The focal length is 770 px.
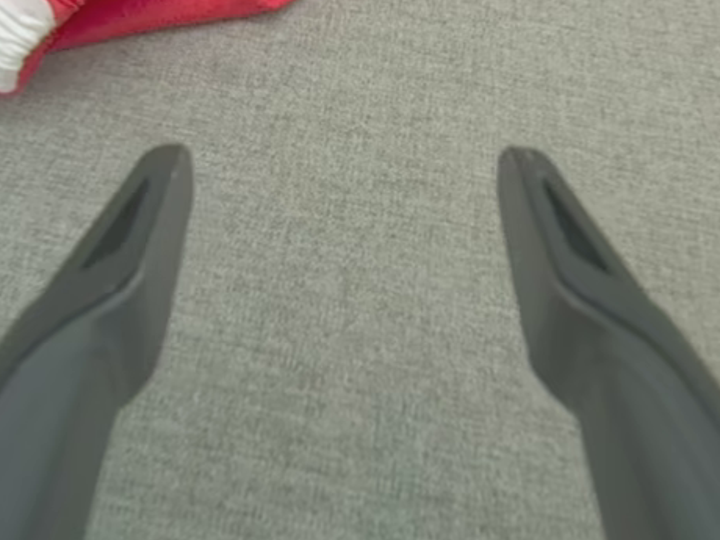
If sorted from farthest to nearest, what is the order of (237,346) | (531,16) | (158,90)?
(531,16) → (158,90) → (237,346)

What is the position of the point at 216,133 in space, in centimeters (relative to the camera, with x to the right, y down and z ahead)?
(-3.3, -3.1, 17.3)

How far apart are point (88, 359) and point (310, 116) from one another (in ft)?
0.38

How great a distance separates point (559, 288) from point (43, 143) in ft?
0.42

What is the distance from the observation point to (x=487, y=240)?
6.72 inches

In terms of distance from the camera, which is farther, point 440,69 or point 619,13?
point 619,13

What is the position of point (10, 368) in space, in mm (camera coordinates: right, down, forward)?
(-32, 9, 70)

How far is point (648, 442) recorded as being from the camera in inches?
2.86

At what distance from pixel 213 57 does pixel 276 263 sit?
6.0cm

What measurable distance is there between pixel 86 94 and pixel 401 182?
0.08m

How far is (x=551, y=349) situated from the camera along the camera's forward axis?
0.289ft

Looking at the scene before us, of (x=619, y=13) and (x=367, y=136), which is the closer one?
(x=367, y=136)

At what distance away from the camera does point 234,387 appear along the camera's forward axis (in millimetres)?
150

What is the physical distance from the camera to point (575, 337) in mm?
83

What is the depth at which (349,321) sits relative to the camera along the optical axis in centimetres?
15.8

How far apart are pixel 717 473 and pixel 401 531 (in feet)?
0.28

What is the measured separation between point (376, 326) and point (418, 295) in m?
0.01

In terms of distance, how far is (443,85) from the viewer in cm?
19.0

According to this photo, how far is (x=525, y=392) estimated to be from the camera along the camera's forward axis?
0.16m

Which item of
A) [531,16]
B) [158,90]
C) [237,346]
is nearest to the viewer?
[237,346]

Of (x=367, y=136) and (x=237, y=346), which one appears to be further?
(x=367, y=136)

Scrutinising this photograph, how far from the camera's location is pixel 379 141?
17.9 cm

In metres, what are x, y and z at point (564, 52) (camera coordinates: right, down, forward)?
(0.055, -0.058, 0.202)
